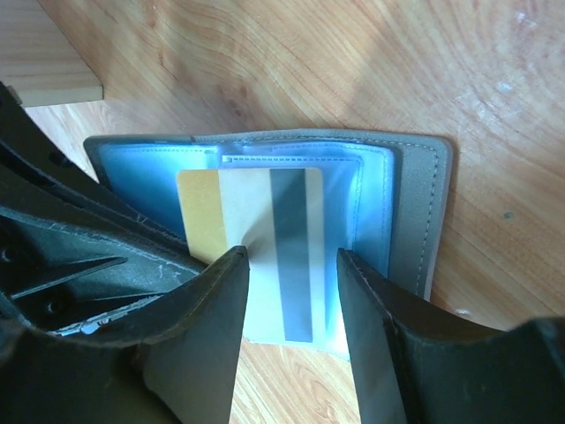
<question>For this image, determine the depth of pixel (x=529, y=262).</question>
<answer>Roughly 0.104 m.</answer>
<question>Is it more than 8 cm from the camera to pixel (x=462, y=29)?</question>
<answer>Yes.</answer>
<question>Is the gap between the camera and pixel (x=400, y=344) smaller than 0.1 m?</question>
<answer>Yes.</answer>
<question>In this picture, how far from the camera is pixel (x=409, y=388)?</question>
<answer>Maybe 0.066 m.</answer>
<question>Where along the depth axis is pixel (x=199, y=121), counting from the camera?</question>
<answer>Approximately 0.213 m.</answer>
